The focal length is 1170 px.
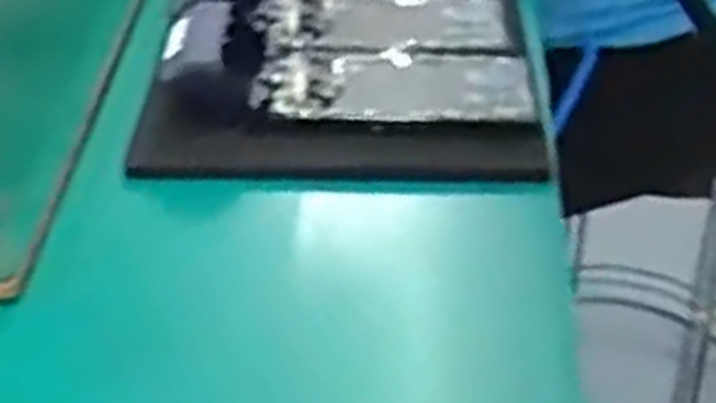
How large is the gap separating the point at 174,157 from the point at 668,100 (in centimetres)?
73.6

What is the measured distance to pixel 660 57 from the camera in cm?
122.7

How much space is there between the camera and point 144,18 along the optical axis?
0.792 m

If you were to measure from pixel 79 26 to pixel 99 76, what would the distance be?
93mm

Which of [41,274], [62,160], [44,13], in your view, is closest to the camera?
[41,274]

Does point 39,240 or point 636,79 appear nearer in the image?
point 39,240

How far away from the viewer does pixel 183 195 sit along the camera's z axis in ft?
2.210

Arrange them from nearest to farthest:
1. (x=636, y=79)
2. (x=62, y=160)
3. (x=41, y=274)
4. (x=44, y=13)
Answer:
1. (x=41, y=274)
2. (x=62, y=160)
3. (x=44, y=13)
4. (x=636, y=79)

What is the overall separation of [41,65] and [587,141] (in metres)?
0.812

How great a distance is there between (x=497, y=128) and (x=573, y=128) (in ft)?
2.469

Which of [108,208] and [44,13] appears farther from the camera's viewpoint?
[44,13]

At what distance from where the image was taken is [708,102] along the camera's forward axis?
1.213 m

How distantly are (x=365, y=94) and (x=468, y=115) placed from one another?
0.063m

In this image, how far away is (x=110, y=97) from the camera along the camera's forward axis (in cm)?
71.2

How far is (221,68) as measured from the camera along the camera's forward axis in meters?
0.669

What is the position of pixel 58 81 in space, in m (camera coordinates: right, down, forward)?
(-0.196, -0.079, 0.749)

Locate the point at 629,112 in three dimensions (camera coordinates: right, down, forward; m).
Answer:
(0.303, -0.101, 1.335)

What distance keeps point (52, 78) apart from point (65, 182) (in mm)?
132

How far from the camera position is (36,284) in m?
0.598

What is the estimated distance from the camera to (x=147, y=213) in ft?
2.160

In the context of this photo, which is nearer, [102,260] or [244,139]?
[102,260]

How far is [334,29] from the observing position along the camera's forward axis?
76.9cm

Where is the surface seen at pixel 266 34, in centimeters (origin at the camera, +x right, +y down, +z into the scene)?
(-6.0, -10.9, 76.0)
